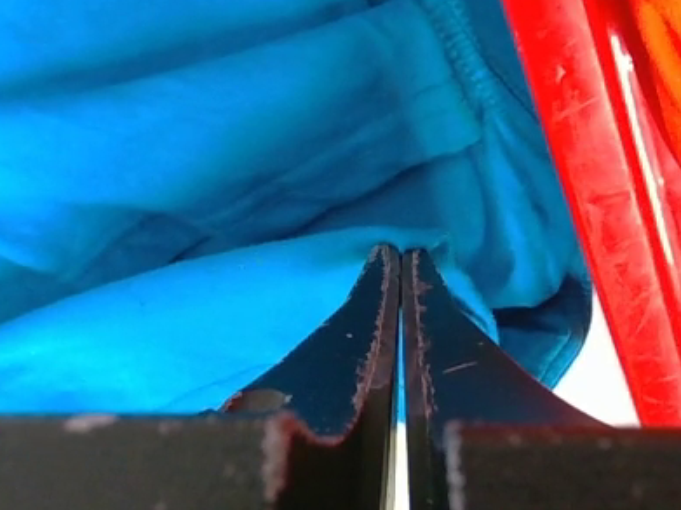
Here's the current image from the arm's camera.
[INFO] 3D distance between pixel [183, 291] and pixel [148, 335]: 2.0 centimeters
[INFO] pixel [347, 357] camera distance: 9.3 centimeters
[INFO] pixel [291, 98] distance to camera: 20.2 centimeters
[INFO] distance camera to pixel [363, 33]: 19.6 centimeters
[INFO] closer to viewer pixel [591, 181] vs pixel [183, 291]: pixel [591, 181]
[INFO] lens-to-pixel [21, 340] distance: 23.5 centimeters
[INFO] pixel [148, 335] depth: 21.8 centimeters
